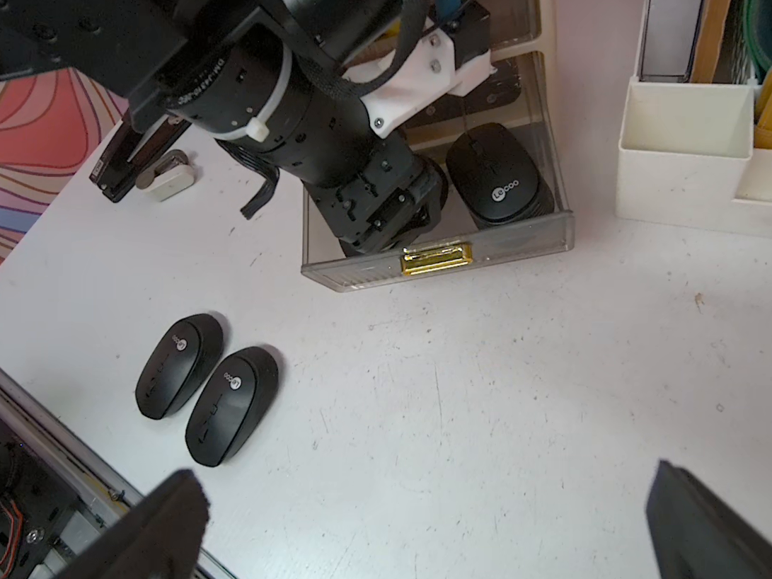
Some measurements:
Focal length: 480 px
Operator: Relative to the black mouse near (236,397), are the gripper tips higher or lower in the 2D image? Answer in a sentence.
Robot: In the 2D image, the gripper tips appear lower than the black mouse near (236,397).
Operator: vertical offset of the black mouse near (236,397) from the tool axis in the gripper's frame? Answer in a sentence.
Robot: The up/down offset of the black mouse near (236,397) from the tool axis, in the gripper's own frame, is 8.8 inches down.
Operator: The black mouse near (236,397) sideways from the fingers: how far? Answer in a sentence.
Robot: In the left-right direction, the black mouse near (236,397) is displaced from the claw by 6.8 inches left.
